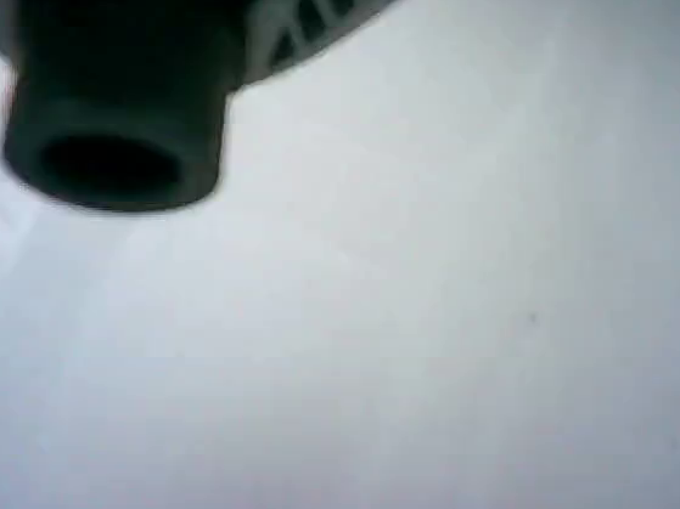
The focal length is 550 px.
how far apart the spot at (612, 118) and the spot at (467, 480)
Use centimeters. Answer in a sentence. The distance separating the spot at (612, 118) and the spot at (467, 480) is roughly 16.7 centimeters.
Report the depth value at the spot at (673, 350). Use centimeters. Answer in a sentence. The camera sees the spot at (673, 350) at a depth of 24.7 centimeters.
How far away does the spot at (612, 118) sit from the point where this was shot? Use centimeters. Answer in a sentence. The depth at the spot at (612, 118) is 22.8 centimeters.
